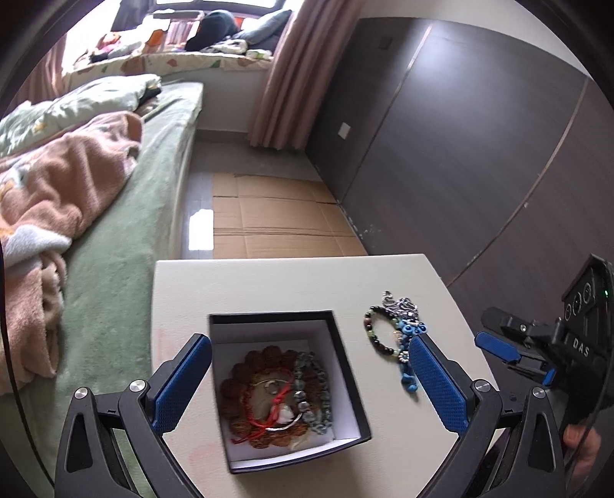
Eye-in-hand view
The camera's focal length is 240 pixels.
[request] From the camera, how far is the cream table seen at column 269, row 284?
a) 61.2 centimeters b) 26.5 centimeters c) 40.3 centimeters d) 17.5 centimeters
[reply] b
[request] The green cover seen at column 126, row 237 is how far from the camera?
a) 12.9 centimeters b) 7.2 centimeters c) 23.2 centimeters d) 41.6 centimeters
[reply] c
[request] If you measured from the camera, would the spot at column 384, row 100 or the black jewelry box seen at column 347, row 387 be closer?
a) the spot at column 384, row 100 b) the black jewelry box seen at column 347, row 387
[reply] b
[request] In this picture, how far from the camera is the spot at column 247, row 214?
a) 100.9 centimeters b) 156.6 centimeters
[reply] a
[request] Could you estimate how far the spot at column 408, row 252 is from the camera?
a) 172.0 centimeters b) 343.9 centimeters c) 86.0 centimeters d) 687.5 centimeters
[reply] c
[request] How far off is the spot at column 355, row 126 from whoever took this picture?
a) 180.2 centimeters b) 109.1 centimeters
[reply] b
